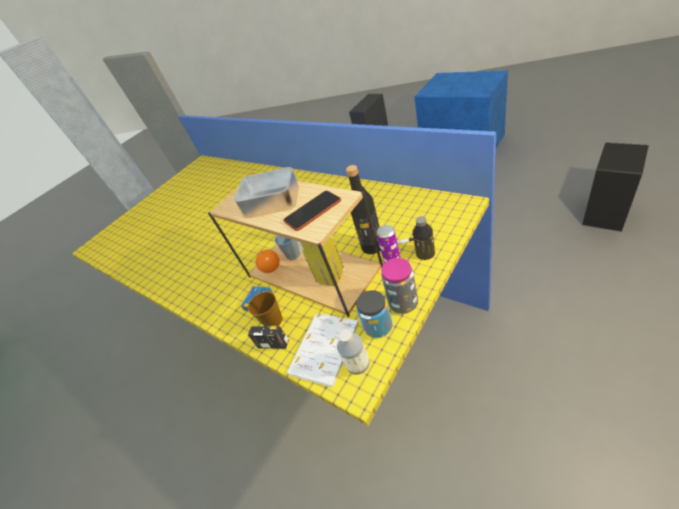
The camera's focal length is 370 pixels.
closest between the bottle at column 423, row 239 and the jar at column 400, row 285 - The jar.
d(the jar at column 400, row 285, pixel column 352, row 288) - 21 cm.
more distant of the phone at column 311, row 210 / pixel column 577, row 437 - Pixel column 577, row 437.
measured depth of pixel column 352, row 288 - 109 cm.
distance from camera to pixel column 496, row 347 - 153 cm.
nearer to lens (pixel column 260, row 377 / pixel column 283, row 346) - Pixel column 283, row 346.
